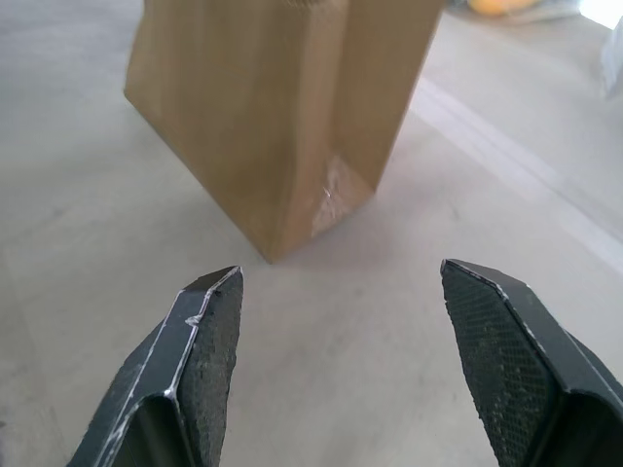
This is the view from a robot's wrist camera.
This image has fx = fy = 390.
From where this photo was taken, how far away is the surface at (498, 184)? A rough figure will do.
Close to 0.26m.
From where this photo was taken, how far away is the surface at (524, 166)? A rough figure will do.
Close to 0.28m.
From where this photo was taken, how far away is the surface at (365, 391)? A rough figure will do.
Close to 0.16m.
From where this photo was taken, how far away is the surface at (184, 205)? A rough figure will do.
Close to 0.21m.
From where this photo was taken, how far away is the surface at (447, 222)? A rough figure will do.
Close to 0.23m.
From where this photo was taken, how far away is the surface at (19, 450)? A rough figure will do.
Close to 0.14m.
